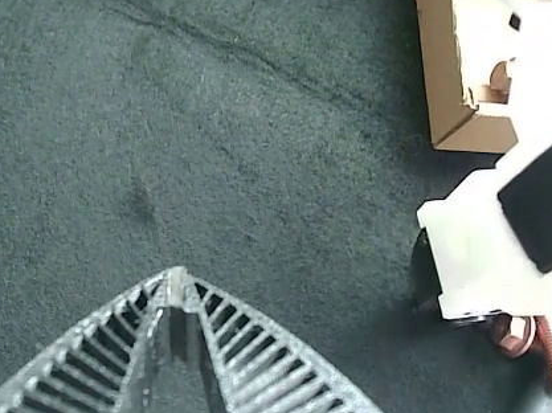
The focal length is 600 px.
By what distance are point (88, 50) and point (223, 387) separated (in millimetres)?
194

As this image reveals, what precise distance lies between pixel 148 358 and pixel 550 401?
0.194 meters

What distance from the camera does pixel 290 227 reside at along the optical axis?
0.814ft

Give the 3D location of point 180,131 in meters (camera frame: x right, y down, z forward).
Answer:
(-0.040, -0.031, 0.249)

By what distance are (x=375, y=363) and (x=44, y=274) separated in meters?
0.133

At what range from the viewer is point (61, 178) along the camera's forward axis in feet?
0.758

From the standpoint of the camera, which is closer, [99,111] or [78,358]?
[78,358]

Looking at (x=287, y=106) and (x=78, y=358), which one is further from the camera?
(x=287, y=106)

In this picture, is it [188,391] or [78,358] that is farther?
[188,391]

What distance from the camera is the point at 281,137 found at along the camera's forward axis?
260 millimetres

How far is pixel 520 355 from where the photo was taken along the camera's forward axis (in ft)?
0.857

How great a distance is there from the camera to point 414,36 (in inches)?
11.78

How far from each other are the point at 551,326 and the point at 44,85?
226 mm

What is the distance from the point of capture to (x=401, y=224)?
10.37 inches

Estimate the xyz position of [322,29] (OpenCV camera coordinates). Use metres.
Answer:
(0.022, -0.083, 0.284)

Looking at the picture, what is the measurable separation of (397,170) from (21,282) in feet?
0.535

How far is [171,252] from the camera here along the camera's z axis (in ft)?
0.760

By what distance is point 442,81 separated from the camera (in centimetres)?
27.3

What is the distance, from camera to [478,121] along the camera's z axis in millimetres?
254

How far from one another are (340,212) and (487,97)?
0.096 metres

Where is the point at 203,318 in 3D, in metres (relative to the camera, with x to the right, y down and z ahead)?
(-0.014, 0.022, 0.118)
